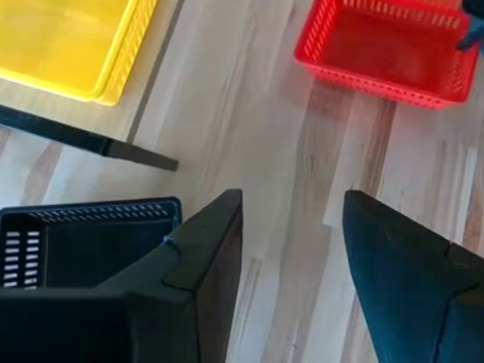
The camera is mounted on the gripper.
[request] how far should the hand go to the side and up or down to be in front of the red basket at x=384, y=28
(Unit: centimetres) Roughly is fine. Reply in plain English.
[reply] The offset is 12 cm to the right and 2 cm up.
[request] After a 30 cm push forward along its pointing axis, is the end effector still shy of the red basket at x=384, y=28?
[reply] yes
